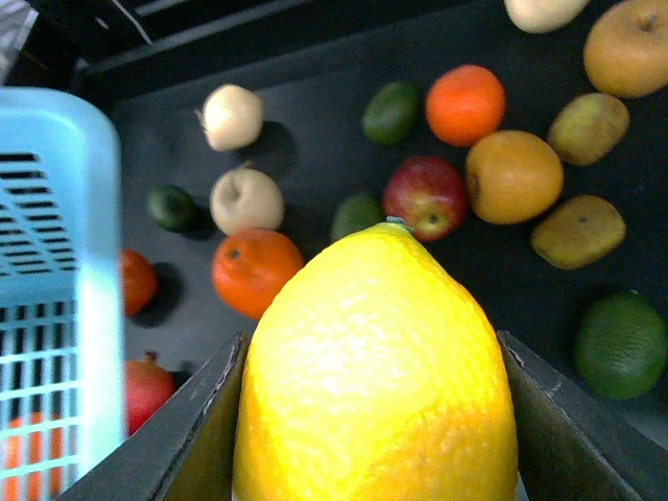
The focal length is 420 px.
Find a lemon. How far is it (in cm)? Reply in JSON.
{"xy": [377, 365], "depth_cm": 7.3}
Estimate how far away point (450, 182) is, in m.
0.40
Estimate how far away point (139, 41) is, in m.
0.70
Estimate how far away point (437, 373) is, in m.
0.07
